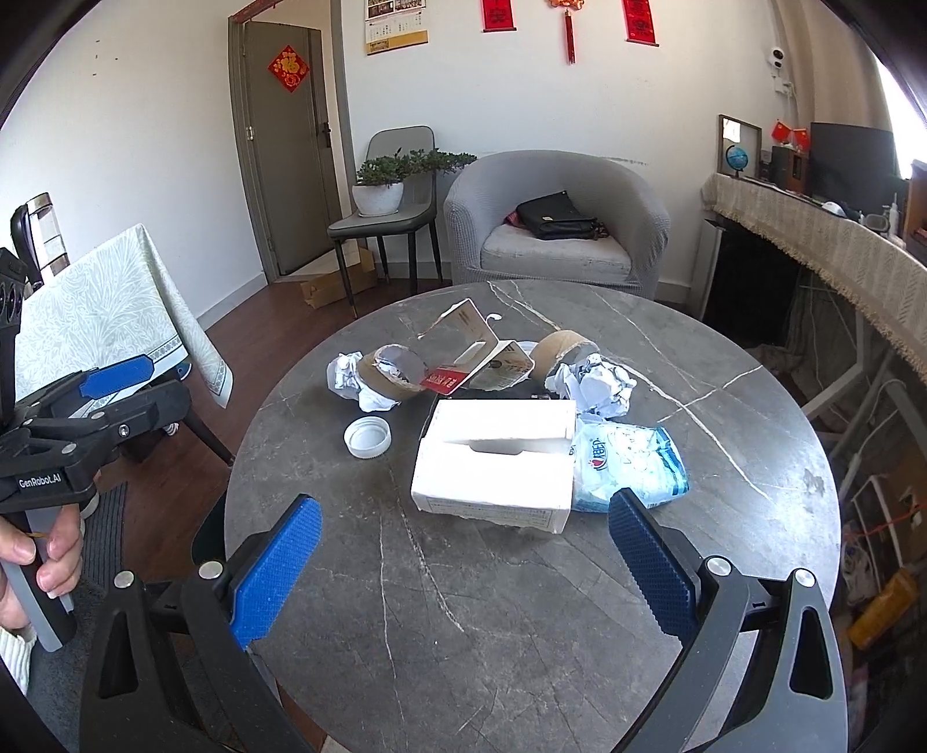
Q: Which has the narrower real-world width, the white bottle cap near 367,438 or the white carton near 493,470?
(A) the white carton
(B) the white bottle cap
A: (B)
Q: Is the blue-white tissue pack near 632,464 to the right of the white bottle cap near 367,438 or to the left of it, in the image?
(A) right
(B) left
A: (A)
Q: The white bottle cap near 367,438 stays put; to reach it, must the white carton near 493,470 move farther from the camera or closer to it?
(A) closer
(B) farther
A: (B)
